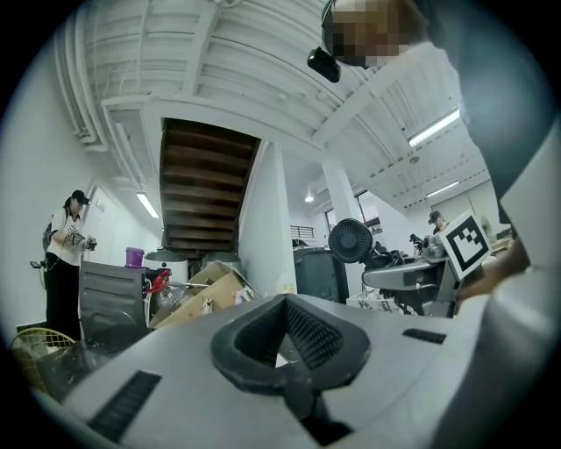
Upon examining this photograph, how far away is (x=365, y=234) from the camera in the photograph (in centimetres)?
18.7

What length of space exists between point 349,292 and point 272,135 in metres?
2.104

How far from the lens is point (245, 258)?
211.8cm

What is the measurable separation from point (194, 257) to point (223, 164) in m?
1.970

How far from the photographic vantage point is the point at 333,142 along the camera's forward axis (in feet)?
5.959

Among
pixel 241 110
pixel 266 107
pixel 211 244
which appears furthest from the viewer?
pixel 211 244

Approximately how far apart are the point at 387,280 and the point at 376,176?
10.846ft

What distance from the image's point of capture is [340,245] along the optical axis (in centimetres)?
20.7

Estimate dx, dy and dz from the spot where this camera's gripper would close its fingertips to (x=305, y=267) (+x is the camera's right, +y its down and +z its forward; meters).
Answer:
(0.227, 0.360, 1.141)

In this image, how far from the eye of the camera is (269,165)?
158.7 cm

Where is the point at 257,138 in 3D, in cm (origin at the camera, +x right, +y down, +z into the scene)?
(-34.1, -122.4, 164.6)

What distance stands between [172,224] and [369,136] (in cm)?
356.0

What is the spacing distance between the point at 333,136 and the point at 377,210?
5.302 metres

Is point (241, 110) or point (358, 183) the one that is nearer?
point (241, 110)

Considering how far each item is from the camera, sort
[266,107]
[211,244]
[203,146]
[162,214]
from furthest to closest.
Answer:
[211,244] → [162,214] → [203,146] → [266,107]

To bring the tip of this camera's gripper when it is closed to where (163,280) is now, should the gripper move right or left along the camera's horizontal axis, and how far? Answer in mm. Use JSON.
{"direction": "left", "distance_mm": 736}

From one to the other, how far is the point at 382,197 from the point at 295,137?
3.091 meters

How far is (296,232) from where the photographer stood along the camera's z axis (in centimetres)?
643.6

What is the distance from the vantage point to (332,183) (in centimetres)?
174.9

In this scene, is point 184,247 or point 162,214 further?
point 184,247

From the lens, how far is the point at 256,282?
161.6 centimetres

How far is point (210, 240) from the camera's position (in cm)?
248.1

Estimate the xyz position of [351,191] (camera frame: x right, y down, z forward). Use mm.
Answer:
(945, -455, 1647)

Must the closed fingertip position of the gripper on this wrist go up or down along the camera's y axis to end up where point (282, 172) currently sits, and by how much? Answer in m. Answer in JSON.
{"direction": "up", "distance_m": 0.647}

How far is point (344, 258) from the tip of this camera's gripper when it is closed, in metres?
0.132

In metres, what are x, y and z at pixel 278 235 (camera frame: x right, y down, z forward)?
(-0.030, 0.097, 1.216)

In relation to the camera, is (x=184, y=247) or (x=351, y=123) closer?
(x=351, y=123)
